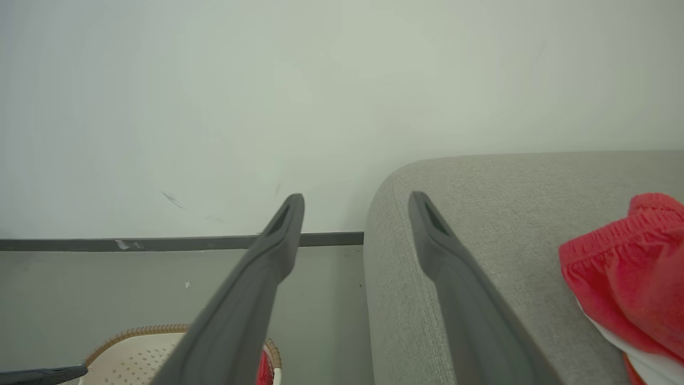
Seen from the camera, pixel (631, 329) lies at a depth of 14.4 centimeters.
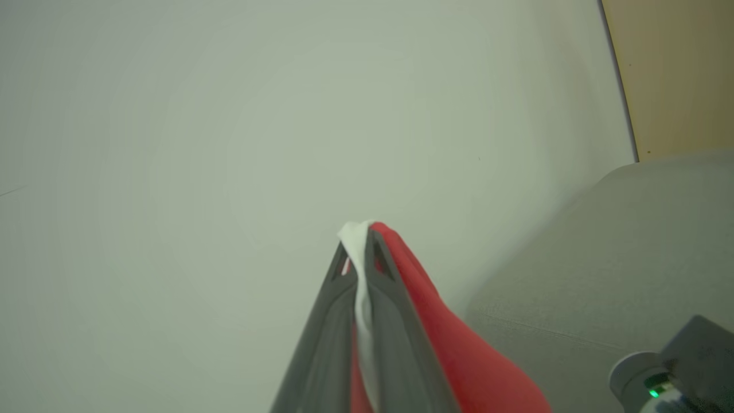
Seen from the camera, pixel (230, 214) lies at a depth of 45.7 centimeters.
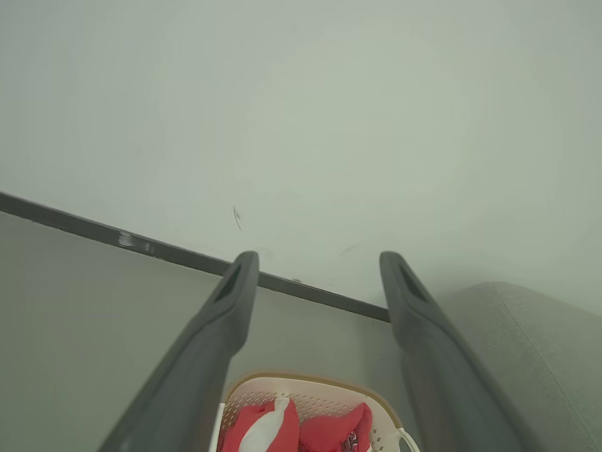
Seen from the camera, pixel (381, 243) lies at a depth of 64.8 centimeters.
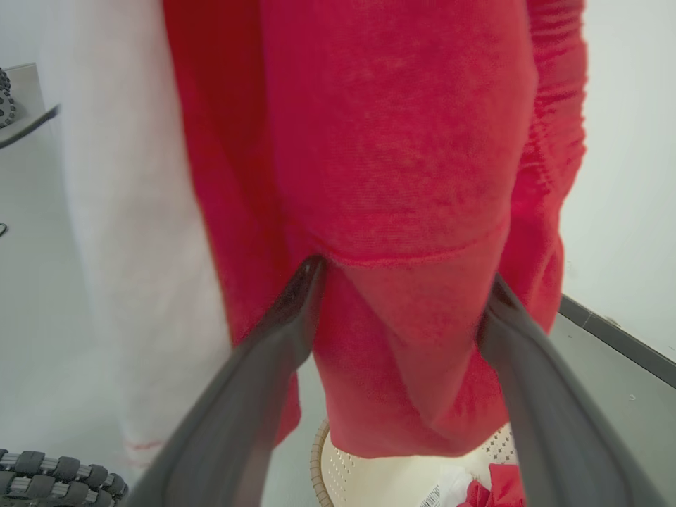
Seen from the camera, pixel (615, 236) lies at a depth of 45.6 centimeters.
